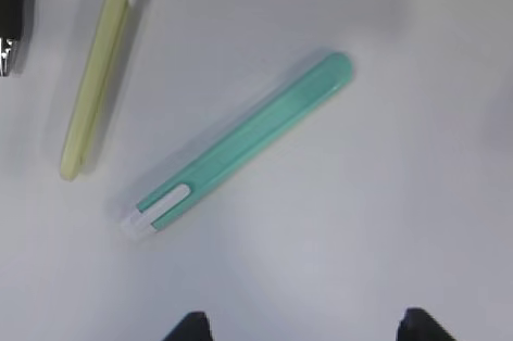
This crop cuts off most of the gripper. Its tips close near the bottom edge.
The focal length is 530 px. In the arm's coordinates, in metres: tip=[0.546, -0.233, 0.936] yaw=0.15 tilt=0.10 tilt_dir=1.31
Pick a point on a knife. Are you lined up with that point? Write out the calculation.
Knife: pixel (241, 139)
Going straight down, the gripper lands at: (283, 168)
Gap right in the picture: about -0.019 m
Gap up in the picture: about 0.015 m
Picture right, in the arm's axes = (cos(yaw), sin(yaw)) = (cos(0.15), sin(0.15)) = (0.989, 0.149)
Picture up, in the arm's axes = (-sin(yaw), cos(yaw)) = (-0.149, 0.989)
Move = gap right * picture right + gap up * picture up = -0.019 * (0.989, 0.149) + 0.015 * (-0.149, 0.989) = (-0.021, 0.012) m
New position = tip + move = (0.546, -0.233) + (-0.021, 0.012) = (0.525, -0.221) m
Length of the move = sqrt((-0.021)^2 + 0.012^2) = 0.024 m
Lined up (within 0.02 m)? 0.024 >= 0.02, so no
